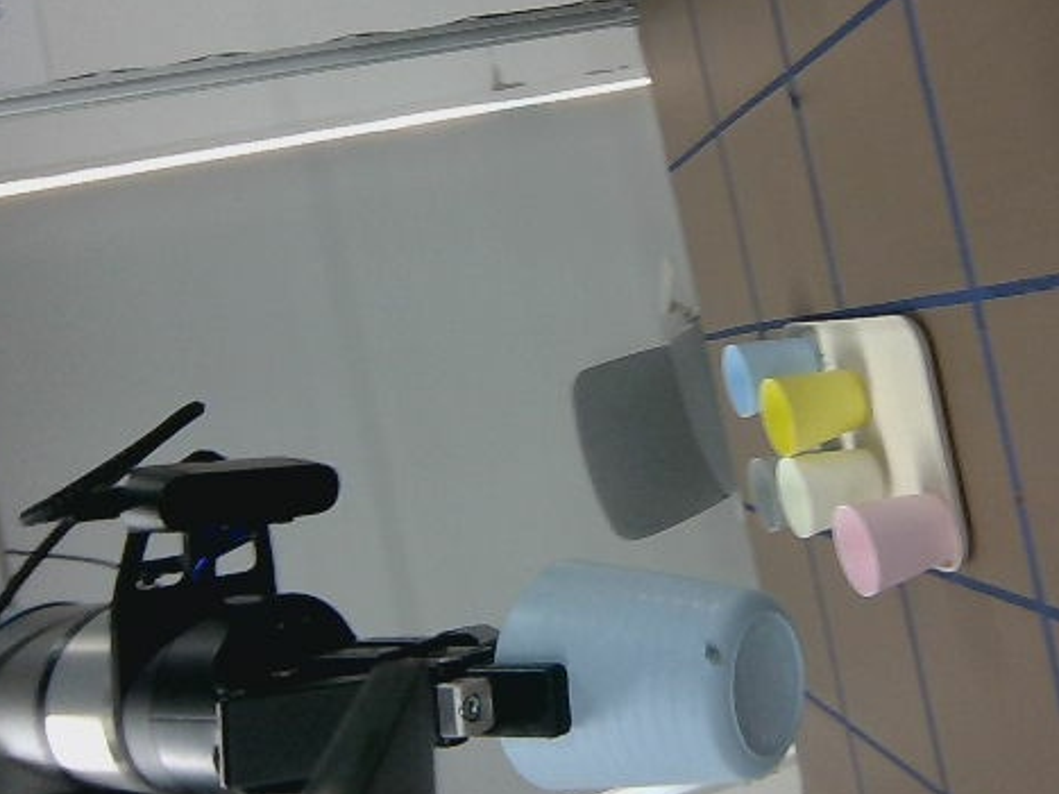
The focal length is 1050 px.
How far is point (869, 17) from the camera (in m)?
0.839
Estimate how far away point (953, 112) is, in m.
0.754
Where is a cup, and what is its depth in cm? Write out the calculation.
Pixel: (894, 538)
Endpoints: (838, 557), (954, 518)
Size in pixels = √((954 − 838)² + (557 − 518)²) = 122 px
Actual size ≈ 10.4 cm
Distance = focal length × actual size ÷ size in pixels = 1050 × 10.4 ÷ 122 = 89.5 cm
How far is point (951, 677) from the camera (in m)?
0.956
